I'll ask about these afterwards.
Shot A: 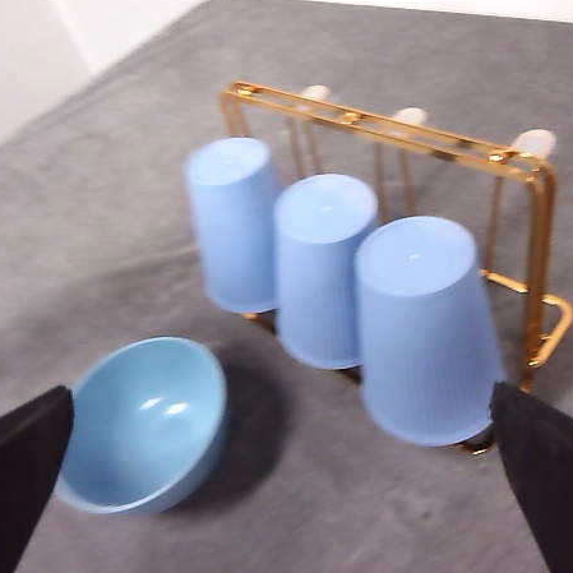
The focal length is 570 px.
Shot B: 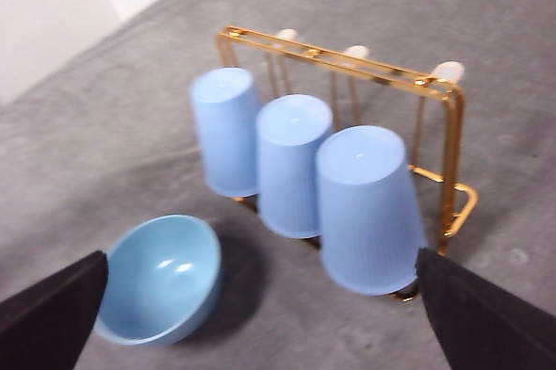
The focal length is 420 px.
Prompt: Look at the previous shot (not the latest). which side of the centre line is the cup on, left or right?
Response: Right.

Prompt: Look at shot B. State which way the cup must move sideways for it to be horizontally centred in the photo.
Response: Left.

